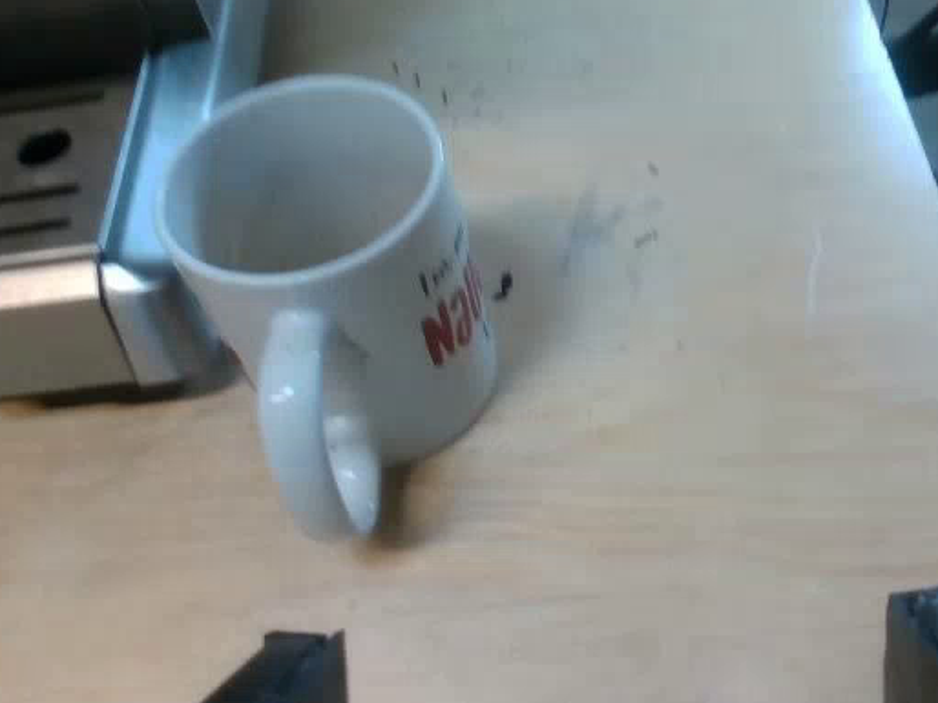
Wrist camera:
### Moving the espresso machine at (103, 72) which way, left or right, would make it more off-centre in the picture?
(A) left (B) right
A

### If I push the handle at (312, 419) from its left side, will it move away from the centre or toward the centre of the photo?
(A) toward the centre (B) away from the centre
A

